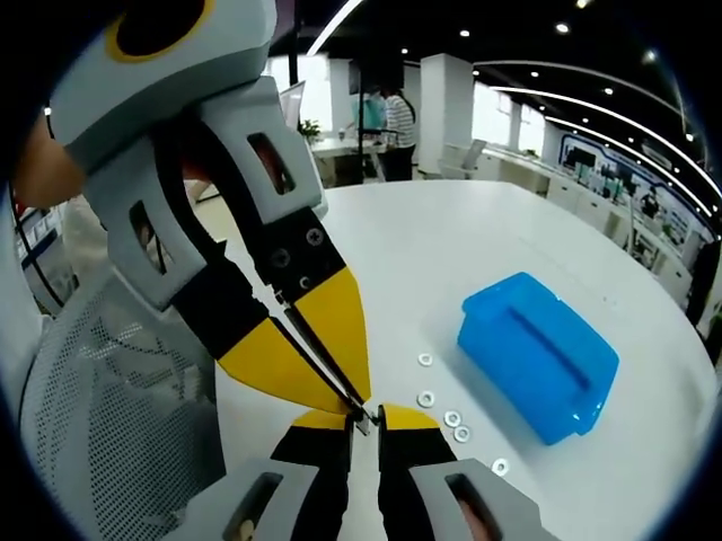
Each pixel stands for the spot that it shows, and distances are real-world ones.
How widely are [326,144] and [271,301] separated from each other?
2.355m

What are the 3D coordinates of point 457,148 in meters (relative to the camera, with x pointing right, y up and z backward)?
(1.433, 2.153, -3.010)

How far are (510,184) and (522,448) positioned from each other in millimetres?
1117

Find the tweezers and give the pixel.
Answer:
(322, 358)

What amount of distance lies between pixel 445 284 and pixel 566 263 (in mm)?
322

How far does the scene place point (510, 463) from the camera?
0.419ft

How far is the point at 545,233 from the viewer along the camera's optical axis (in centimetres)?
46.8

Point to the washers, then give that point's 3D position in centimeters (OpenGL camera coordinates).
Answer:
(428, 399), at (5.6, -9.7, -18.7)

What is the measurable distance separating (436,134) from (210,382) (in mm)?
4214

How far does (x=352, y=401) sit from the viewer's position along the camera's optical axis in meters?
0.085

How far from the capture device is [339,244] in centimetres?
39.8

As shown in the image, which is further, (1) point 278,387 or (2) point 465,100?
(2) point 465,100

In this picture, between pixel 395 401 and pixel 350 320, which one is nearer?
pixel 350 320

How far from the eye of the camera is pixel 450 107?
2.870m

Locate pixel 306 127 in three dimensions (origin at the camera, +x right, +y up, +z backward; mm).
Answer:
(-702, 1945, -2360)

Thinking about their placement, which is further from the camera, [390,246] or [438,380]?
[390,246]

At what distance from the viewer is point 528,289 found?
23.7 cm

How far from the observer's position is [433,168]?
360.8cm

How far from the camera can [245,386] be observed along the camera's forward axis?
7.58 inches
